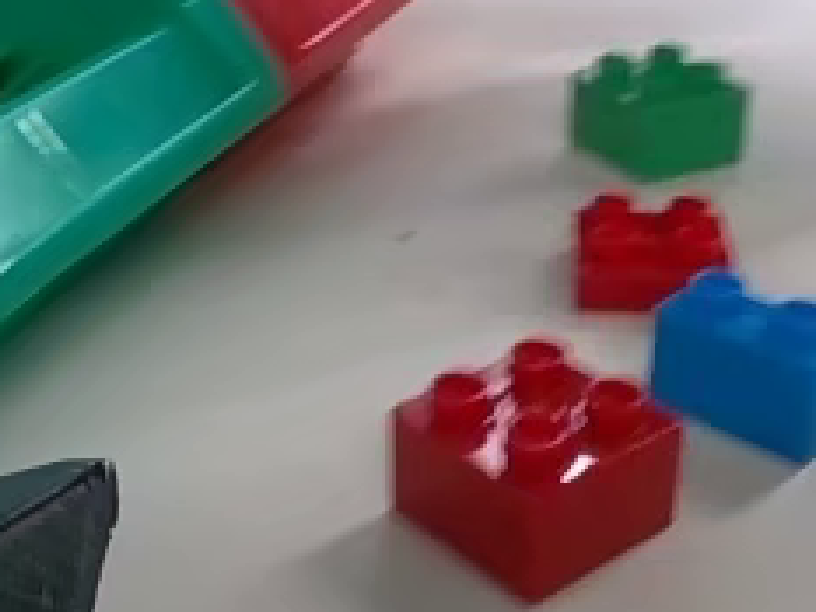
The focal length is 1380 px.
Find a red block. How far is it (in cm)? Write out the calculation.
Location: (537, 463)
Endpoints: (426, 526), (647, 397)
Apparent size = √((647 − 426)² + (526 − 397)²) = 256 px
True size ≈ 3.9 cm
Depth = focal length × true size / apparent size = 1380 × 3.9 / 256 = 21.0 cm
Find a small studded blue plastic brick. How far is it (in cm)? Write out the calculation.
Location: (761, 372)
Endpoints: (730, 435), (776, 303)
Apparent size = √((776 − 730)² + (435 − 303)²) = 140 px
True size ≈ 2.4 cm
Depth = focal length × true size / apparent size = 1380 × 2.4 / 140 = 23.7 cm
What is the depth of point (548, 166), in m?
0.349
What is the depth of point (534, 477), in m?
0.198
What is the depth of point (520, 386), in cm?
21.7
